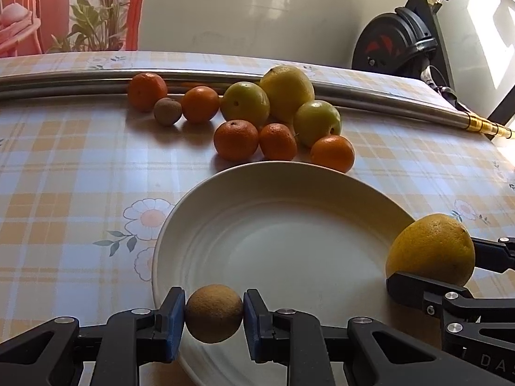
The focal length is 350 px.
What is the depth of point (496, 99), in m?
0.892
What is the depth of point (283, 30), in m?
1.340
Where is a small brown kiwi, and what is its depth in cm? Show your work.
Pixel: (214, 311)
Edges: (213, 284), (213, 342)
Apparent span = 342 - 284 = 58 px
Real span: about 2.4 cm
Distance from the camera = focal length * real span / apparent span = 350 * 2.4 / 58 = 14.5 cm
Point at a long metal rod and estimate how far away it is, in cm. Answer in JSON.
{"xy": [28, 86], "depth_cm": 31.4}
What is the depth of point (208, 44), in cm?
132.8
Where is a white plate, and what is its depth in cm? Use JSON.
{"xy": [305, 233], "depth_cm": 23.5}
